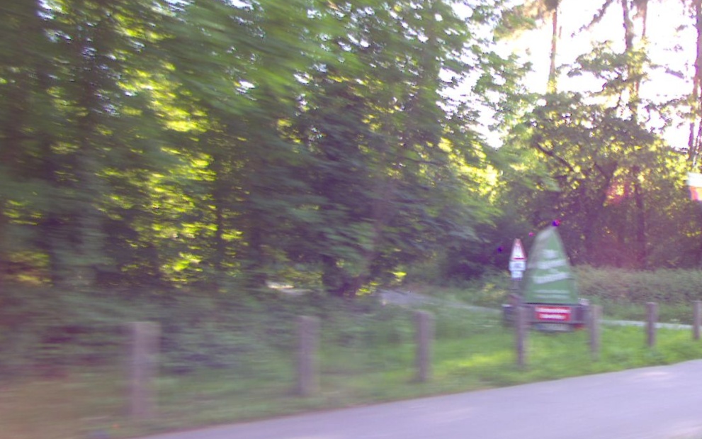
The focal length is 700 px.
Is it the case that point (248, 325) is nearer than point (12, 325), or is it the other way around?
point (12, 325)

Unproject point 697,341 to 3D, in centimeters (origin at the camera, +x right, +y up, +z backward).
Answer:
(600, -201, -1150)

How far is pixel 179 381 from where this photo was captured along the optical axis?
6975 millimetres

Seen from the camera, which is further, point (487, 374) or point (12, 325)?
point (487, 374)

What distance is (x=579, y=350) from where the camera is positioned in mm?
10252

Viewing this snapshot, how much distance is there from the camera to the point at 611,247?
3579 centimetres

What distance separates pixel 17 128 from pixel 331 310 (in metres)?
5.22

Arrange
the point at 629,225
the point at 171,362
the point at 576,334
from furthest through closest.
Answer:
the point at 629,225, the point at 576,334, the point at 171,362

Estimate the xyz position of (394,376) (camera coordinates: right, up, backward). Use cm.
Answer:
(52, -175, -809)

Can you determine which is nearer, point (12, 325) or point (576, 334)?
point (12, 325)

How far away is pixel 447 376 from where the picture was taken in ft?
27.4

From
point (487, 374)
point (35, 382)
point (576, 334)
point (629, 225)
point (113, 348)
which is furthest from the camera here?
point (629, 225)

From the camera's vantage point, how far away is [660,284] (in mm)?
22115

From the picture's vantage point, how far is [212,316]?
9397 millimetres

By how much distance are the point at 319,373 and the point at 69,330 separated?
8.92 ft

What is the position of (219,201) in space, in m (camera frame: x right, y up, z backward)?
(-2.63, 0.33, -14.85)

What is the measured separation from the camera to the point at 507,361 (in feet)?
29.5

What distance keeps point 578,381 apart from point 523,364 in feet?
2.68

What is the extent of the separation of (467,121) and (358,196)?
637cm

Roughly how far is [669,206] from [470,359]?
35.3m

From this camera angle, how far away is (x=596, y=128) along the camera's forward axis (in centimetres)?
3234

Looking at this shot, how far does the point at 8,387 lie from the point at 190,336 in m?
1.80

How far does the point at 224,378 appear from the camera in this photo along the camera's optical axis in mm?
7592
